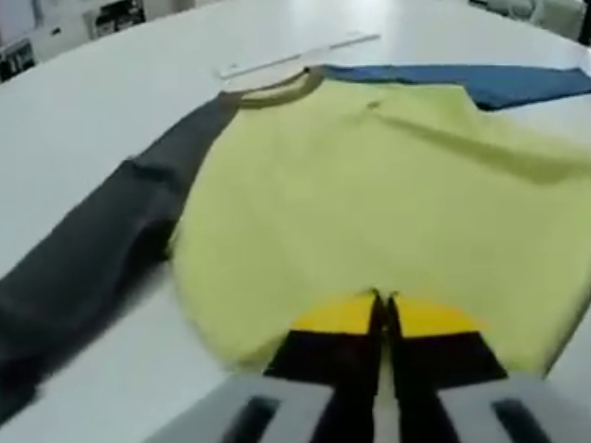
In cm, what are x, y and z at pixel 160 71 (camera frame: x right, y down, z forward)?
(-23.2, -22.6, 49.6)

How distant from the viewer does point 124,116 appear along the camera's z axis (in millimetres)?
395

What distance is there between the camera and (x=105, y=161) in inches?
12.97

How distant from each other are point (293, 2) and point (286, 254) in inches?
31.43

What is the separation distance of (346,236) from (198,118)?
0.221 meters

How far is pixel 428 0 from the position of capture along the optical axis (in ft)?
2.474

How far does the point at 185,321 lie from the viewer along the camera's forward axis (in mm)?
200

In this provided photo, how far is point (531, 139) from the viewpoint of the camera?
27.4 cm

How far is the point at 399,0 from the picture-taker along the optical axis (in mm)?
747

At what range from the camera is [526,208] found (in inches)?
8.64

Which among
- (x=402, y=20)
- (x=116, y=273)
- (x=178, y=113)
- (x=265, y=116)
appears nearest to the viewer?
(x=116, y=273)

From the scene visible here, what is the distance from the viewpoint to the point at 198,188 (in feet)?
0.900

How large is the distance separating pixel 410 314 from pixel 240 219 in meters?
0.161

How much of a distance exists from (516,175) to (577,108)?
0.683 ft

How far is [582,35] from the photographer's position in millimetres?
617

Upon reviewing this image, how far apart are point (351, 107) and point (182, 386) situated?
0.986 ft

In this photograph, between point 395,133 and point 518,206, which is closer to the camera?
point 518,206

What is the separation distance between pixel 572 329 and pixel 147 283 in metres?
0.269

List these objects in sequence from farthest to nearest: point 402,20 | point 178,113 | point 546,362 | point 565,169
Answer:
point 402,20, point 178,113, point 565,169, point 546,362

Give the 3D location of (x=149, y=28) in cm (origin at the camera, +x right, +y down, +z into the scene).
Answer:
(-41.2, -46.0, 74.0)

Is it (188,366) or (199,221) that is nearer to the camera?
(188,366)

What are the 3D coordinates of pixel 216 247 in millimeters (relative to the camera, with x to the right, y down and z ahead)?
(-54, 19, 231)

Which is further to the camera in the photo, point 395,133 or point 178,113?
point 178,113
